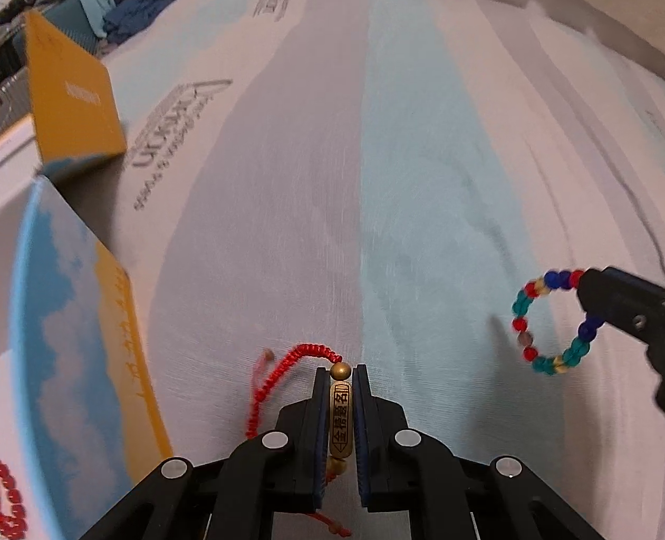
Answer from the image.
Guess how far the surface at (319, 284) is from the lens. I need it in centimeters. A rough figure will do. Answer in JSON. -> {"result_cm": 21}
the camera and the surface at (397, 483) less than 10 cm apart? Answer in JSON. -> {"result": true}
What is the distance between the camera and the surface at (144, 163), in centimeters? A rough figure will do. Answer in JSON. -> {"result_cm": 29}
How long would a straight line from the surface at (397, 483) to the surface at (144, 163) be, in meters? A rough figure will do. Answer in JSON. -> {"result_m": 0.36}
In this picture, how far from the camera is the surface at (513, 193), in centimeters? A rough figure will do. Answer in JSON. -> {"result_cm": 26}
